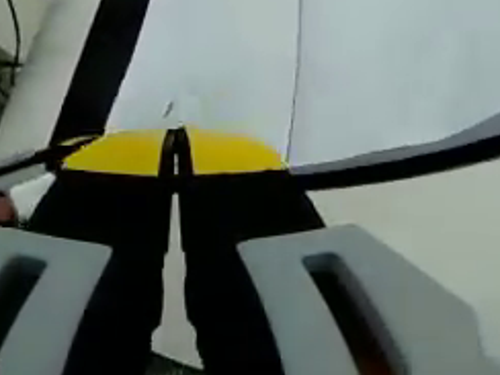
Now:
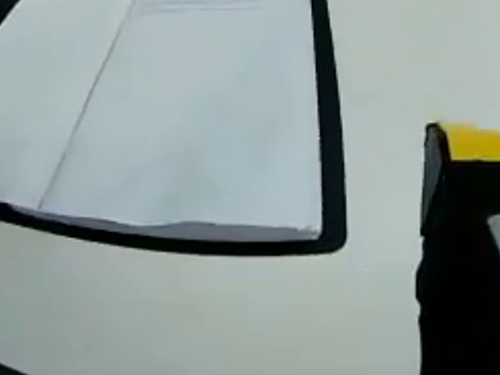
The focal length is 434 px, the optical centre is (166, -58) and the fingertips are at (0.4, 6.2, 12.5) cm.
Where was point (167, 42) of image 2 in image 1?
out of view
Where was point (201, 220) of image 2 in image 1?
out of view
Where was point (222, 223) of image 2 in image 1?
out of view
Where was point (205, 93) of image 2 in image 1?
out of view
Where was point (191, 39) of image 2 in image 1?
out of view
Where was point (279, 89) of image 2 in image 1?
out of view
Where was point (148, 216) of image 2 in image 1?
[448, 118]
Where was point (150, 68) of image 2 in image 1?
out of view
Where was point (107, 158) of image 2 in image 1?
[358, 55]
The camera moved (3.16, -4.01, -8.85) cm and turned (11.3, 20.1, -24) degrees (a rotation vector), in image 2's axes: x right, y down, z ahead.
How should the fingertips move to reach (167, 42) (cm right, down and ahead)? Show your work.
Match in image 1: out of view, so can't triangulate
Depth by eye ≈ 39.1 cm
Right of the camera = (x - centre x) * depth / focal length = (167 - 166) * 39.1 / 434 = 0.1 cm
Down from the camera = (y - centre y) * depth / focal length = (42 - (-58)) * 39.1 / 434 = 9.0 cm
Offset = (right, down, depth) - fingertips = (0.1, 9.0, 39.1) - (0.4, 6.2, 12.5) = (-0.3, 2.8, 26.6) cm
Between the fingers? no
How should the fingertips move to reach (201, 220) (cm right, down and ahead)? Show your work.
Match in image 1: out of view, so can't triangulate
Depth by eye ≈ 21.5 cm
Right of the camera ≈ 2.1 cm
Down from the camera ≈ 16.2 cm
Offset = (right, down, depth) - fingertips = (2.1, 16.2, 21.5) - (0.4, 6.2, 12.5) = (1.7, 10.0, 9.0) cm
Between the fingers? no
